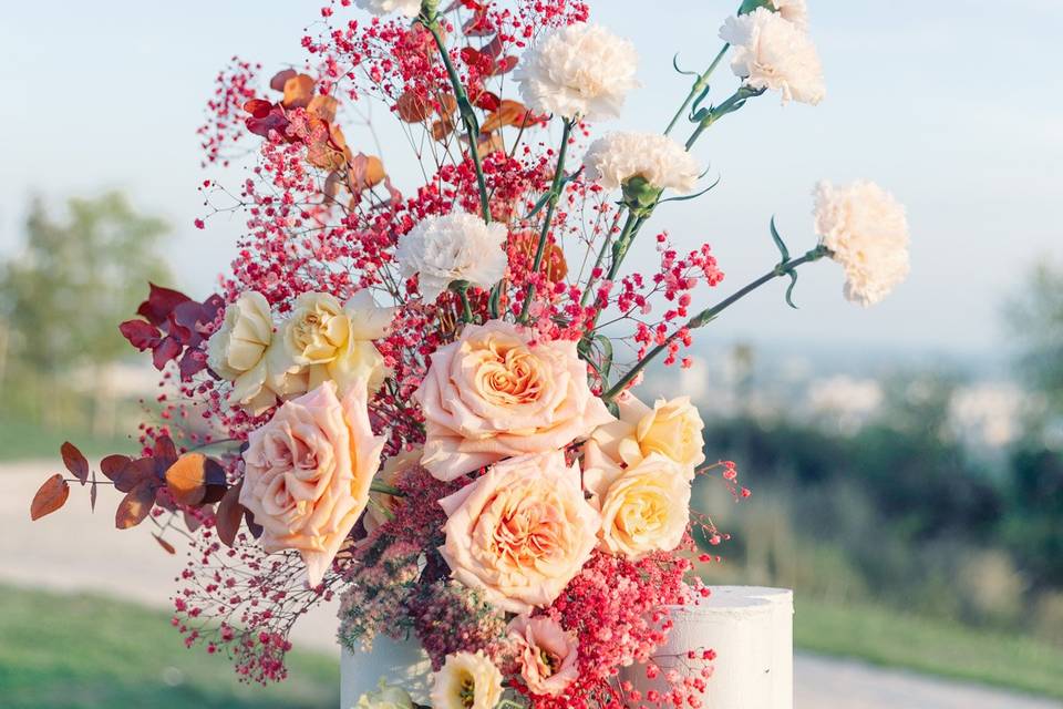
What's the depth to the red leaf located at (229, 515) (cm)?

around 107.4 centimetres

